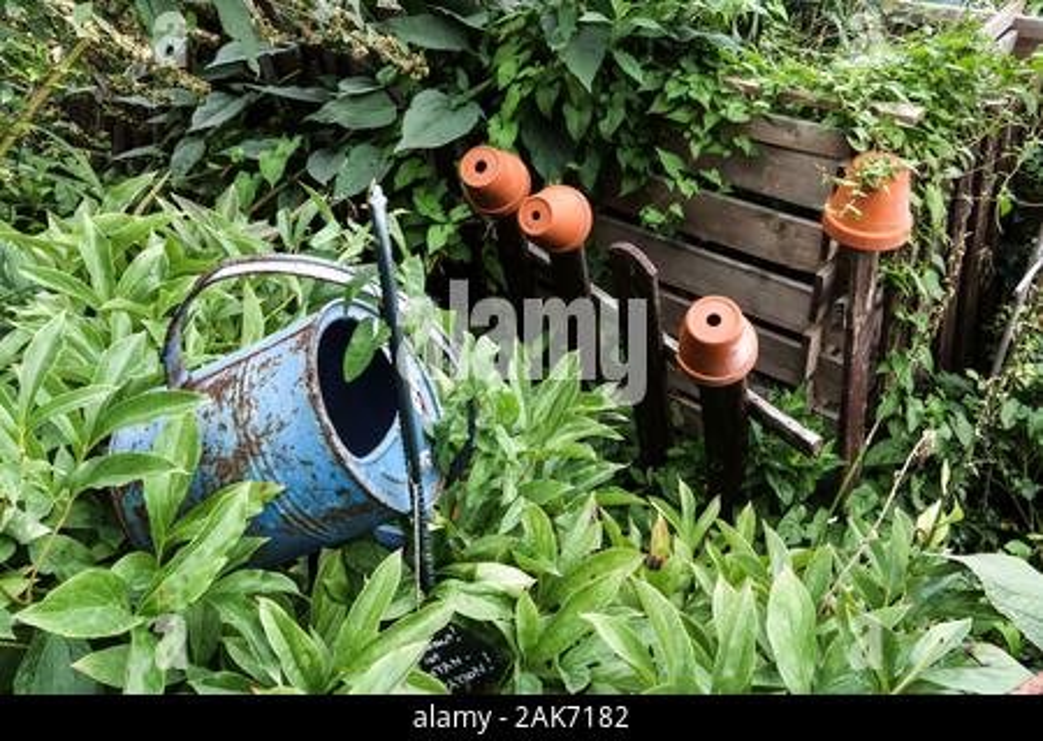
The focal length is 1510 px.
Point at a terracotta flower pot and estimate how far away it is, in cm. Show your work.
Position in the image: (870, 209)
Endpoints: (847, 246), (900, 160)
Apparent size = sqrt((900 - 847)**2 + (246 - 160)**2) = 101 px
Real size ~ 14.7 cm
Depth = focal length * real size / apparent size = 1510 * 14.7 / 101 = 219.8 cm
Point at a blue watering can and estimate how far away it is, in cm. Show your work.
Position in the image: (297, 422)
Endpoints: (121, 431), (455, 464)
Apparent size = sqrt((455 - 121)**2 + (464 - 431)**2) = 336 px
Real size ~ 35.7 cm
Depth = focal length * real size / apparent size = 1510 * 35.7 / 336 = 160.4 cm
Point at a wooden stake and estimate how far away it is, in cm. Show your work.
Position in the image: (654, 371)
Endpoints: (629, 244), (661, 464)
Apparent size = sqrt((661 - 629)**2 + (464 - 244)**2) = 222 px
Real size ~ 34.8 cm
Depth = focal length * real size / apparent size = 1510 * 34.8 / 222 = 236.7 cm
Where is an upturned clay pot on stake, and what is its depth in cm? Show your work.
Position in the image: (863, 244)
Endpoints: (851, 480), (874, 151)
Apparent size = sqrt((874 - 851)**2 + (480 - 151)**2) = 330 px
Real size ~ 48.0 cm
Depth = focal length * real size / apparent size = 1510 * 48.0 / 330 = 219.6 cm
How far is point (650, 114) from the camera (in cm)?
244.9
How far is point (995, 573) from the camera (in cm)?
156.8
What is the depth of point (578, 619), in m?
1.65
